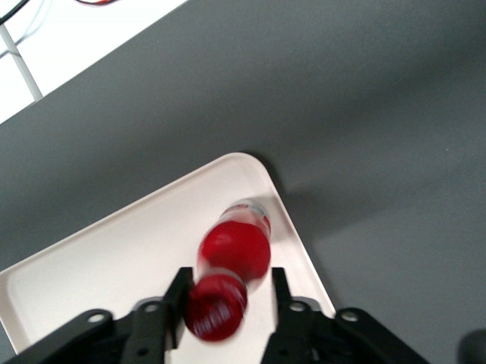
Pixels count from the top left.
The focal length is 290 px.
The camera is 305 millimeters above the table.
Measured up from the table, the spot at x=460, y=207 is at 0 millimeters.
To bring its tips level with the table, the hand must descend 156 millimeters.
